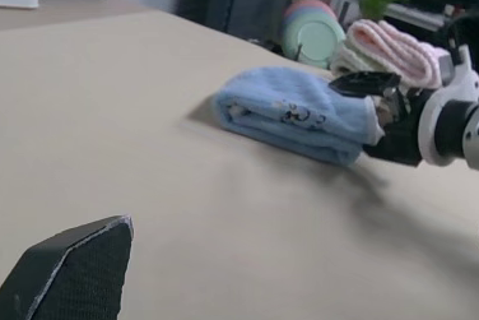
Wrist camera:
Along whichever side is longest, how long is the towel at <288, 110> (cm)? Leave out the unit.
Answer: 15.5
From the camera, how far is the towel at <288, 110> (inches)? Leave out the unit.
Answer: 19.1
